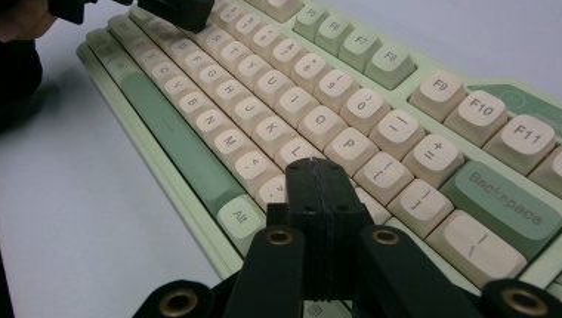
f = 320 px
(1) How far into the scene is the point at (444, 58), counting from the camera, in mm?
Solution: Looking through the camera, the point at (444, 58) is about 194 mm away.
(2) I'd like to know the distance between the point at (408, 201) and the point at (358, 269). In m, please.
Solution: The distance separating the point at (408, 201) and the point at (358, 269) is roughly 0.059 m.
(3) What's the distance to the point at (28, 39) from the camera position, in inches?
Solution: The distance between the lens and the point at (28, 39) is 8.4 in.
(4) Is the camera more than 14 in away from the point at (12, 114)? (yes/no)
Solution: No.
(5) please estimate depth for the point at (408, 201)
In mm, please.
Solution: The point at (408, 201) lies at roughly 119 mm from the camera.
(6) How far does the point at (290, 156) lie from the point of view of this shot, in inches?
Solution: The point at (290, 156) has a depth from the camera of 5.6 in.
